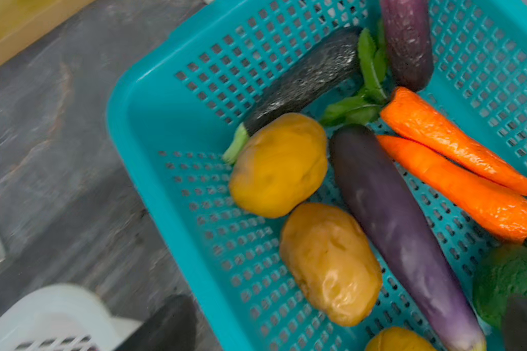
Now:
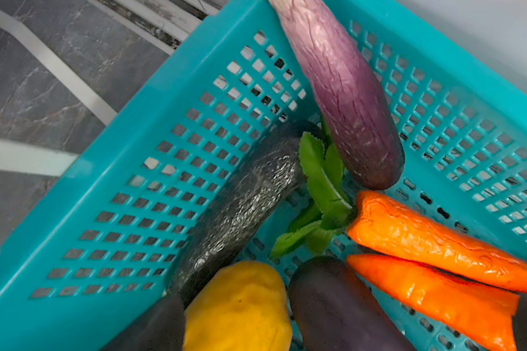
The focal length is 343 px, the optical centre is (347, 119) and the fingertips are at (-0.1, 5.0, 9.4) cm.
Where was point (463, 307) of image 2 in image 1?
[456, 178]
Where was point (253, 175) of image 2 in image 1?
[321, 53]
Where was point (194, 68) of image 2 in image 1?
out of view
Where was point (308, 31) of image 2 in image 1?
out of view
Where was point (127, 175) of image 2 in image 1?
[236, 24]
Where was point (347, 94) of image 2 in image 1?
out of view
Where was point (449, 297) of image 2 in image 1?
[447, 171]
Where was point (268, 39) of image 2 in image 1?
out of view
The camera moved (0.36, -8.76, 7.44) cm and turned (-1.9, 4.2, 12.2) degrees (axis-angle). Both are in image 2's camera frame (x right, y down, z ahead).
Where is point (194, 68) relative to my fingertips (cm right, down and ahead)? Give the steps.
Match in image 1: out of view, so can't triangulate
Depth ≈ 16.9 cm
Right of the camera = (x - centre x) * depth / focal length = (194 - 347) * 16.9 / 343 = -7.5 cm
Down from the camera = (y - centre y) * depth / focal length = (68 - 119) * 16.9 / 343 = -2.5 cm
Offset = (right, down, depth) - fingertips = (-7.5, -2.5, 16.9) - (-0.1, 5.0, 9.4) = (-7.4, -7.5, 7.5) cm
Between the fingers? no
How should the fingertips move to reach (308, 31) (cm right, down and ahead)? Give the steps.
Match in image 1: out of view, so can't triangulate
Depth ≈ 16.9 cm
Right of the camera ≈ -2.0 cm
Down from the camera ≈ -4.1 cm
Offset = (right, down, depth) - fingertips = (-2.0, -4.1, 16.9) - (-0.1, 5.0, 9.4) = (-1.9, -9.1, 7.5) cm
Between the fingers? no
